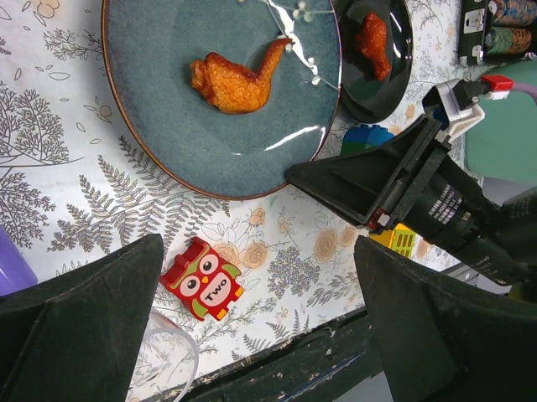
Considering only the vertical axis of the image, is the owl block @ 200,278 down or up from the black dish @ 372,100?
Answer: down
Relative to the gripper, is the blue plate @ 236,157 positioned on the left or the right in this image?
Answer: left
Should the gripper translate right or left in the image frame to decrease separation from the owl block @ 200,278?
Answer: left
Taking the blue plate @ 236,157 as the starting point, is the owl block @ 200,278 up or down in the frame?
Answer: down
Find the black dish @ 372,100 in the image. Is the blue plate @ 236,157 to the right or left of it?
Answer: left
In the direction the gripper is pointing, would moving 0.2 meters leave the fingertips short of the black dish @ 372,100? Answer yes or no.
Answer: Yes.
